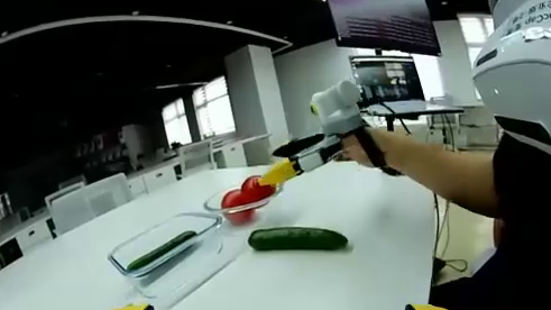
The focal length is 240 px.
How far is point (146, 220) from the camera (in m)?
0.673
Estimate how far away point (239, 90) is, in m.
4.212
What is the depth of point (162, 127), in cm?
397.5
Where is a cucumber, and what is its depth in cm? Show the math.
Location: (282, 237)
Edge pixels: (249, 238), (346, 238)
Size in the image = 346 - 249 = 97 px
True size ≈ 15.0 cm
Depth = focal length · true size / size in the image = 240 · 15.0 / 97 = 37.1 cm
